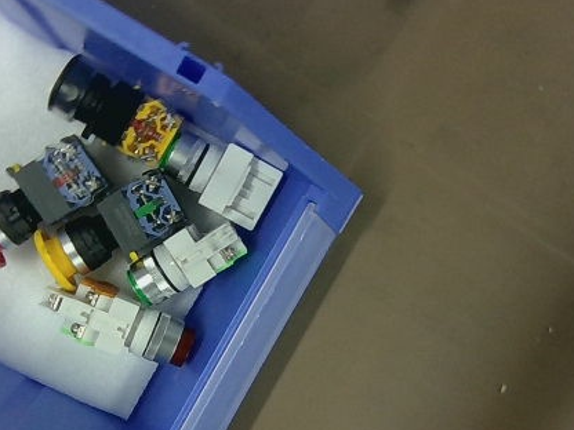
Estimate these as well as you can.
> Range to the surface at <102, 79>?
Measured from the camera, the surface at <102, 79> is 32.3cm away.
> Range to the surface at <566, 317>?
Measured from the camera, the surface at <566, 317> is 43.7cm away.
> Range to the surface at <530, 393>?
Measured from the camera, the surface at <530, 393> is 43.6cm away.
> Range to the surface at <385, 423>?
Measured from the camera, the surface at <385, 423> is 42.2cm away.
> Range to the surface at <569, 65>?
Measured from the camera, the surface at <569, 65> is 42.8cm away.
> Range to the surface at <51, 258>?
Measured from the camera, the surface at <51, 258> is 32.0cm away.
